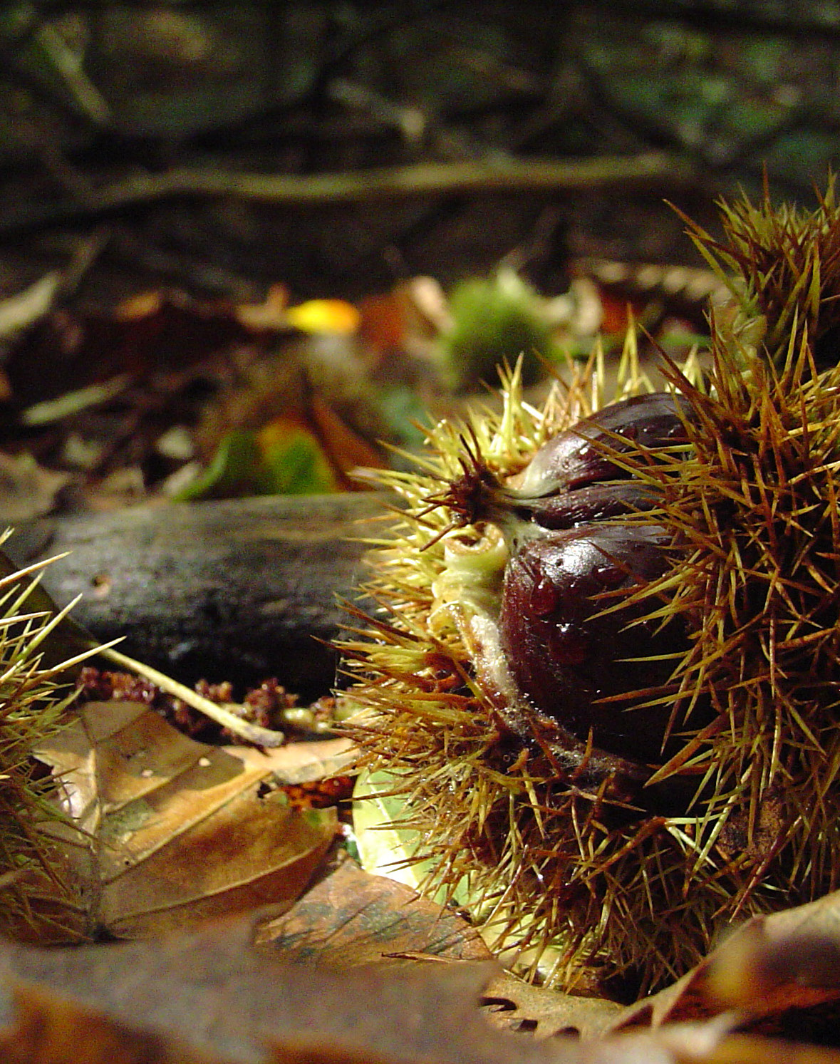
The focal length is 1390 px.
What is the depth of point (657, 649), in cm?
15.9
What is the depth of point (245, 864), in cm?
17.5
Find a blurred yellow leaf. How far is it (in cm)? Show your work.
Location: (324, 316)
Endpoints: (286, 315), (360, 317)
Size in pixels = sqrt((360 - 286)^2 + (317 - 315)^2) = 74 px
True size ≈ 2.2 cm
Distance = focal length * true size / size in pixels = 1390 * 2.2 / 74 = 41.3 cm
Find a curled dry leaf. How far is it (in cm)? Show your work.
Location: (182, 822)
Endpoints: (60, 804), (330, 841)
Size in pixels = sqrt((330 - 60)^2 + (841 - 804)^2) = 273 px
True size ≈ 3.5 cm
Distance = focal length * true size / size in pixels = 1390 * 3.5 / 273 = 17.8 cm
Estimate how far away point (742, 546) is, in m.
0.156
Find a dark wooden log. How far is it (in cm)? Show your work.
Location: (214, 583)
Endpoints: (10, 554), (358, 593)
Size in pixels = sqrt((358 - 10)^2 + (593 - 554)^2) = 350 px
True size ≈ 5.5 cm
Distance = focal length * true size / size in pixels = 1390 * 5.5 / 350 = 21.8 cm
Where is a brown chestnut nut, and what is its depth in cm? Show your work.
Location: (590, 636)
Endpoints: (563, 531), (624, 757)
Size in pixels = sqrt((624 - 563)^2 + (757 - 531)^2) = 234 px
True size ≈ 2.7 cm
Distance = focal length * true size / size in pixels = 1390 * 2.7 / 234 = 16.0 cm
